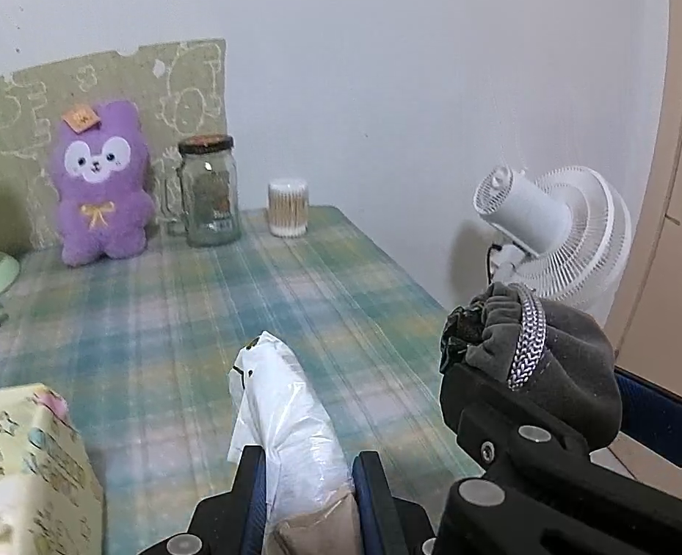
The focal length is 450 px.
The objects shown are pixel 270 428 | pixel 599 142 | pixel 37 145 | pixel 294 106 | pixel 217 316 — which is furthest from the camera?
pixel 599 142

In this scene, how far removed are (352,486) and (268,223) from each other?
0.588m

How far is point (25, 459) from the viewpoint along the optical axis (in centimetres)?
14.9

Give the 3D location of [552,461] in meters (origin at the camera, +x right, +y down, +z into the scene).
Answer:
(0.038, 0.030, 0.068)

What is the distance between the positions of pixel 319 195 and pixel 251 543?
694mm

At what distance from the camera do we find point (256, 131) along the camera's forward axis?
0.660m

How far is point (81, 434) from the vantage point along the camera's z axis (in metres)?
0.284

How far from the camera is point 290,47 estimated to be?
619 millimetres

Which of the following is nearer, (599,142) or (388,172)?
(388,172)

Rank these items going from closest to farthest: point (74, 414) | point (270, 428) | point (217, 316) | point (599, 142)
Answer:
point (270, 428)
point (74, 414)
point (217, 316)
point (599, 142)

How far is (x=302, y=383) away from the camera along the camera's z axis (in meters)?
0.122

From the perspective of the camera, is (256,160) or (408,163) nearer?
(256,160)

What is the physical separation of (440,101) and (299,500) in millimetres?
768

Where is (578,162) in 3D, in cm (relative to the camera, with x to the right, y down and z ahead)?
(54.8, -28.3, 92.5)

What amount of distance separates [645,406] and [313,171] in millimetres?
659

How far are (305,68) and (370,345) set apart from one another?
45.9cm

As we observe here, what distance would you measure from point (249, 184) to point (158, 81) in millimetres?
219

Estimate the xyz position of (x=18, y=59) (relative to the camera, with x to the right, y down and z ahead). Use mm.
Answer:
(-436, -331, 463)

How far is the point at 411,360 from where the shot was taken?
38.5 centimetres

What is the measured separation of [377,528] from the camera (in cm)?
7.8

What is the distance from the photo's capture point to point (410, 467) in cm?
28.1

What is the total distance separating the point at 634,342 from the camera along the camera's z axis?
3.530 ft

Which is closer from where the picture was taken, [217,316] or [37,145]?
[217,316]
